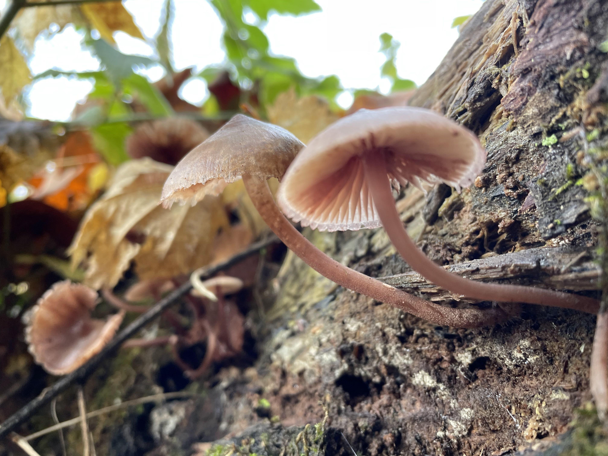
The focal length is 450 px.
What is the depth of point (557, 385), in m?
0.049
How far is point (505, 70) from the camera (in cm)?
5.6
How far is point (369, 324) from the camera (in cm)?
6.9
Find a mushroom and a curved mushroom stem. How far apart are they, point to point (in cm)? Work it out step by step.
Mushroom: pixel (273, 160), depth: about 5.6 cm
Curved mushroom stem: pixel (355, 276), depth: about 5.8 cm
Difference across the image: about 1.8 cm
Depth difference = 5.8 - 5.6 = 0.2 cm
Straight-line distance = sqrt(difference across the image^2 + depth difference^2) = sqrt(1.8^2 + 0.2^2) = 1.8 cm
